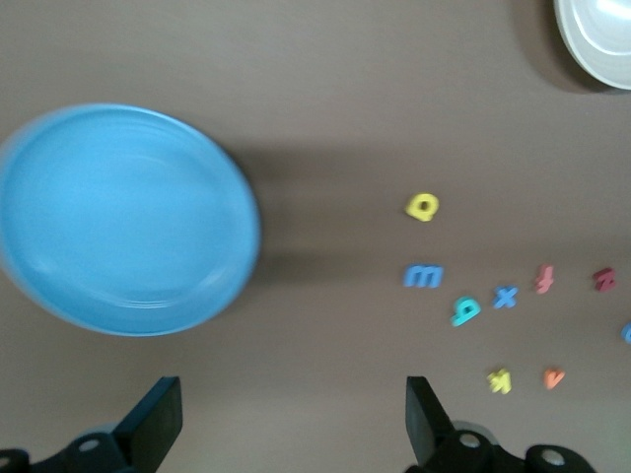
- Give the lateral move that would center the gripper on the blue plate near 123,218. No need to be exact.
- 15 centimeters left
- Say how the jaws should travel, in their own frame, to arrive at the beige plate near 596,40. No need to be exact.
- 25 centimeters right, 22 centimeters up, 18 centimeters forward
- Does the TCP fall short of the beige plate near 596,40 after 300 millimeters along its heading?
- No
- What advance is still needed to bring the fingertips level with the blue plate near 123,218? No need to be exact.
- About 16 centimeters
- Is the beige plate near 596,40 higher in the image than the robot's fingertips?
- Yes
